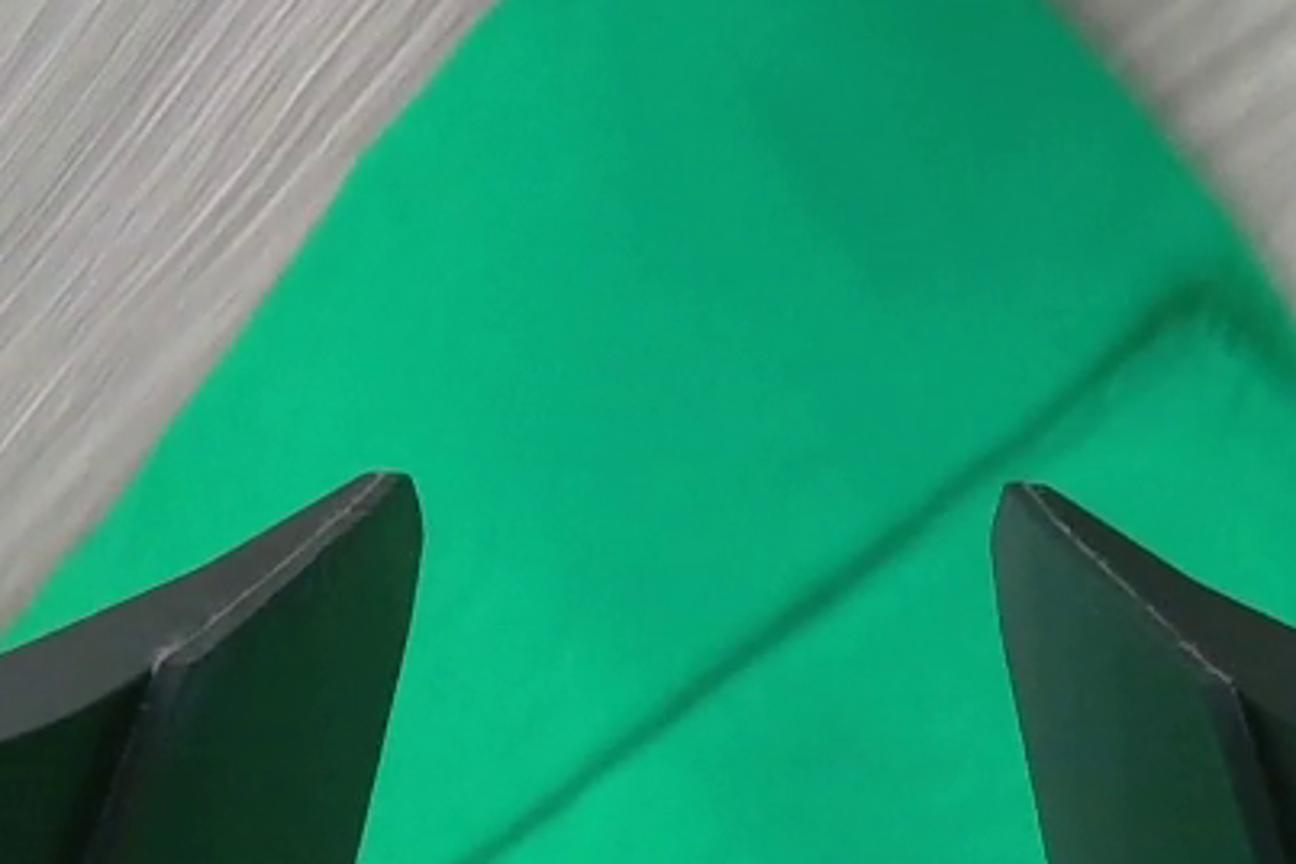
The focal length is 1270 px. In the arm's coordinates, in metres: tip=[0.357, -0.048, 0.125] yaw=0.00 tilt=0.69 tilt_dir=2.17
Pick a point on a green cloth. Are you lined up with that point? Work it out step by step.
Green cloth: pixel (768, 243)
Going straight down, the gripper lands at: (944, 290)
Gap right in the image ≈ -0.036 m
Gap up in the image ≈ 0.005 m
Image right, in the arm's axes = (cos(yaw), sin(yaw)) = (cos(0.00), sin(0.00)) = (1.000, 0.000)
Image up, in the arm's axes = (-sin(yaw), cos(yaw)) = (0.000, 1.000)
Move = gap right × image right + gap up × image up = -0.036 × (1.000, 0.000) + 0.005 × (0.000, 1.000) = (-0.036, 0.005) m
Goal = tip + move = (0.357, -0.048) + (-0.036, 0.005) = (0.321, -0.043) m
Length of the move = √((-0.036)² + 0.005²) = 0.036 m
Lined up (within 0.02 m)? 0.036 ≥ 0.02, so no
